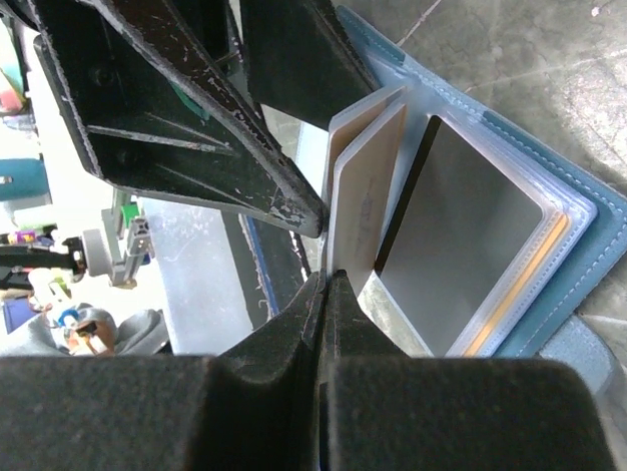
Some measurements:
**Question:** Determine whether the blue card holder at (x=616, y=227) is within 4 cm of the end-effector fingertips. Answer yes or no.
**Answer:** no

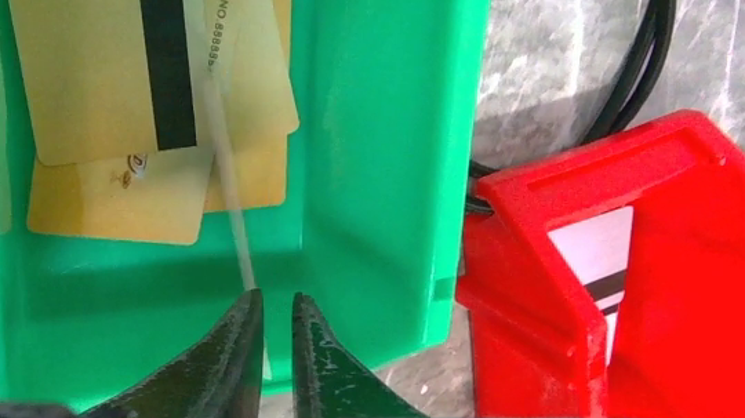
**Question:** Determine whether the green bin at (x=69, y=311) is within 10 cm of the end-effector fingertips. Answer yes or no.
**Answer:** yes

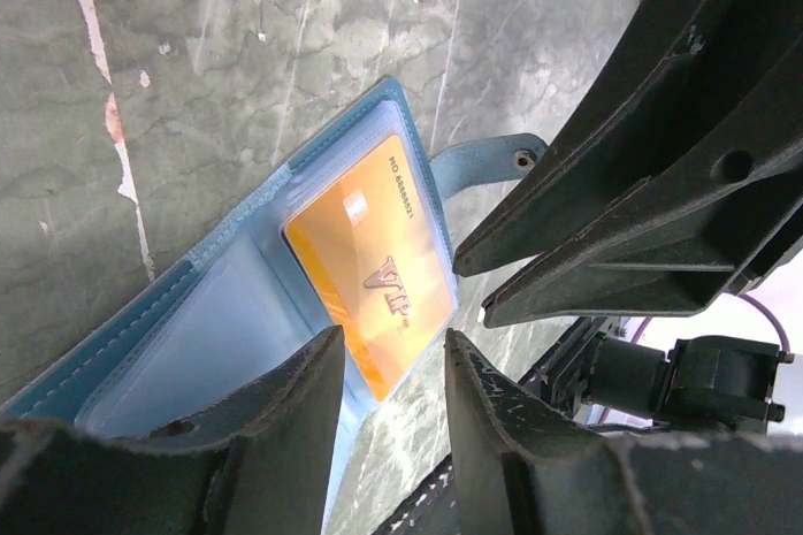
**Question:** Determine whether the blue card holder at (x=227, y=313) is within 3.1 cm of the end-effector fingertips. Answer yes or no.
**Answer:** no

